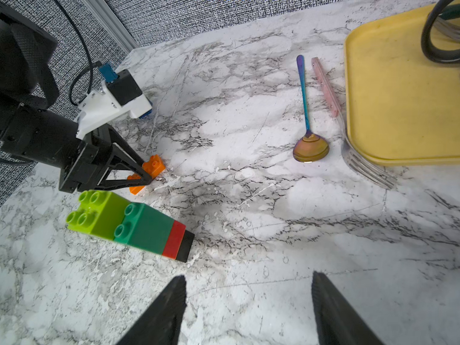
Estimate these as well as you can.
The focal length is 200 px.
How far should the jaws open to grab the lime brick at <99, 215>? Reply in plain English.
The estimated width of the lime brick at <99, 215> is 35 mm.
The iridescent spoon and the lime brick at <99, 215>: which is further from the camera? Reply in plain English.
Given the iridescent spoon and the lime brick at <99, 215>, the farther one from the lens is the iridescent spoon.
